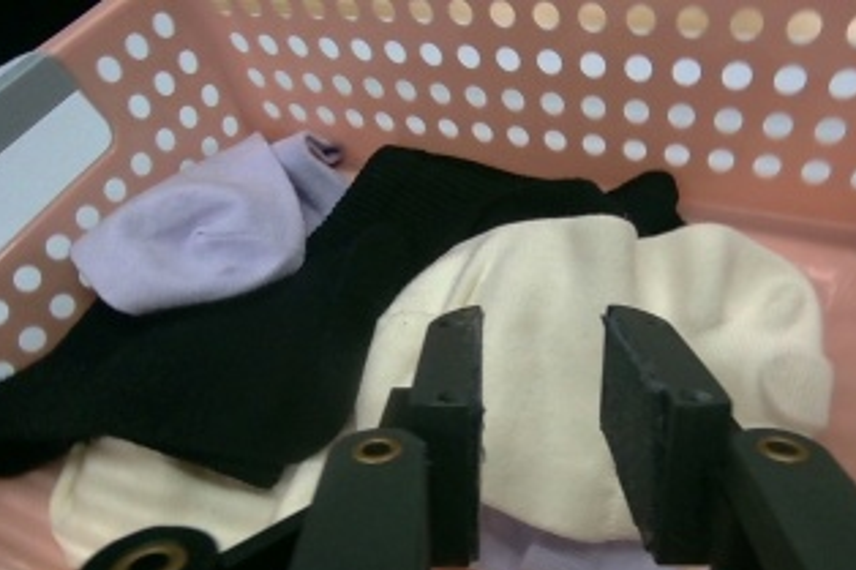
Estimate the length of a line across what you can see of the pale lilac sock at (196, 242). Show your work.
Real size ≈ 9.4 cm
Edge pixels: (99, 293), (334, 171)
Size in the image = √((334 - 99)² + (293 - 171)²) = 265 px
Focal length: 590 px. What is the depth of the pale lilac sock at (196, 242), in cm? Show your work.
Depth = focal length · real size / size in the image = 590 · 9.4 / 265 = 20.9 cm
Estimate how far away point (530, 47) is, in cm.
19.7
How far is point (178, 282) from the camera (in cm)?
20.0
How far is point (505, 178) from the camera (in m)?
0.23
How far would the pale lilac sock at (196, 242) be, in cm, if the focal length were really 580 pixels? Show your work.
Depth = focal length · real size / size in the image = 580 · 9.4 / 265 = 20.6 cm
